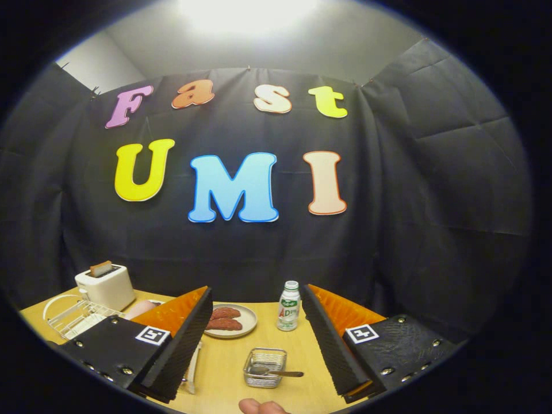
### How far away does the surface at (120, 254) sit from the point where this was shot?
a: 58.4 cm
b: 27.4 cm
c: 124.2 cm
a

### How far off is the surface at (229, 306) from whoever took this picture?
a: 27.9 cm
b: 108.7 cm
c: 55.0 cm
d: 14.1 cm
c

### Distance of the surface at (209, 218) from the lens?
a: 66.3 cm
b: 19.3 cm
c: 35.8 cm
a

### Is the surface at (191, 187) more distant from the camera than 200 cm?
a: No
b: Yes
a

### what depth is the surface at (237, 173) at
a: 68.8 cm
b: 47.9 cm
a

### Please determine how far apart the surface at (120, 254) and the surface at (191, 187) are.
a: 47.7 cm
b: 151.2 cm
c: 269.2 cm
d: 85.0 cm
a

### Distance from the surface at (190, 114) to the surface at (350, 288)?
a: 166.8 cm
b: 114.6 cm
c: 54.1 cm
d: 78.8 cm
b

### Camera distance of the surface at (350, 288)?
a: 145.0 cm
b: 72.1 cm
b

